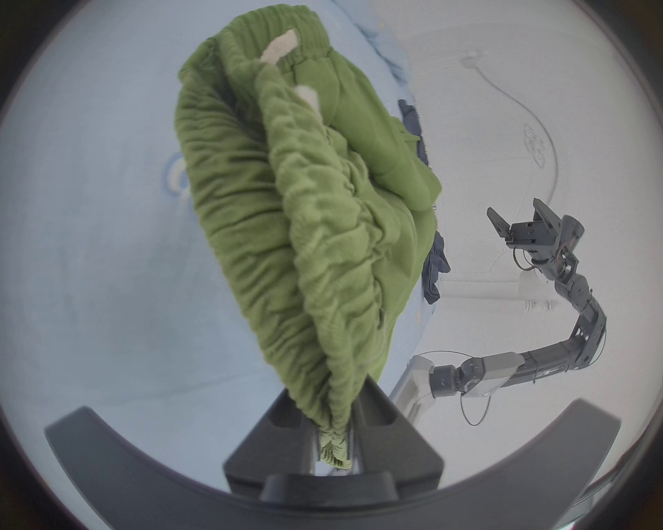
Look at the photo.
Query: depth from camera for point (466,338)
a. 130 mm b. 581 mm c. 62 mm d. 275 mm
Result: b. 581 mm
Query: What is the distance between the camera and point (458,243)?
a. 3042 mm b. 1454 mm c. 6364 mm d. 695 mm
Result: d. 695 mm
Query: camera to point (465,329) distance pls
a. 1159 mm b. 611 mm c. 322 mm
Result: b. 611 mm
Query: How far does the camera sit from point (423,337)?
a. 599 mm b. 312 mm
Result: a. 599 mm
